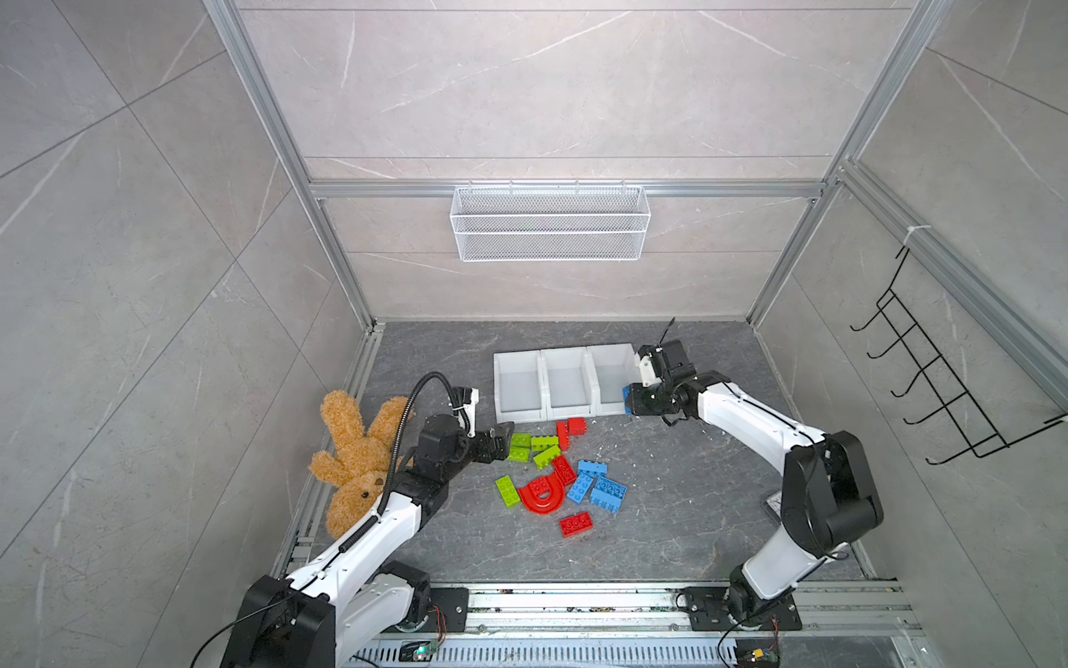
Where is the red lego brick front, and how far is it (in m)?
(580, 522), 0.835 m
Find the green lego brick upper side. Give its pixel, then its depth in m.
(536, 443), 0.944 m
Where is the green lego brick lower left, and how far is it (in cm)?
(516, 454), 94.5 cm
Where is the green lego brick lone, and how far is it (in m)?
(508, 492), 0.876 m
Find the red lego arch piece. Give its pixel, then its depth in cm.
(543, 497), 88.7 cm
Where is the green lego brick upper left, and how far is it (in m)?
(524, 440), 0.975 m
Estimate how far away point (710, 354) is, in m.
1.155
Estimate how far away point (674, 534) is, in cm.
84.1
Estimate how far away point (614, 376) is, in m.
1.113
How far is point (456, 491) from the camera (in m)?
0.902
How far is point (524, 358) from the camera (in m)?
1.050
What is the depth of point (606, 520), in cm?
85.9
